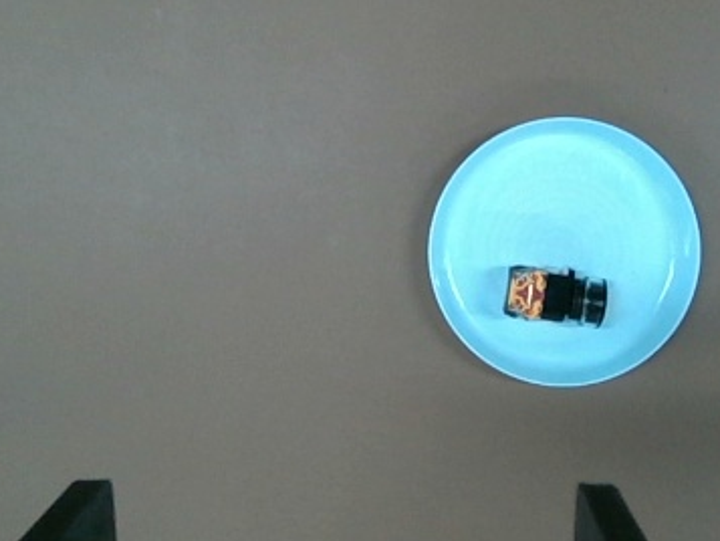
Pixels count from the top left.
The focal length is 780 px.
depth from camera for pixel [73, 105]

57.4 cm

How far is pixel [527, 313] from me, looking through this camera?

52.5 cm

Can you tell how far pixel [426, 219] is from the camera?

55.6 cm

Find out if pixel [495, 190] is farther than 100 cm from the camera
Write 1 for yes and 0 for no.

0

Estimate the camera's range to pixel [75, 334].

58.6 cm

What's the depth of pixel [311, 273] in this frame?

56.6 cm

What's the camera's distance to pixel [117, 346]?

58.4 cm

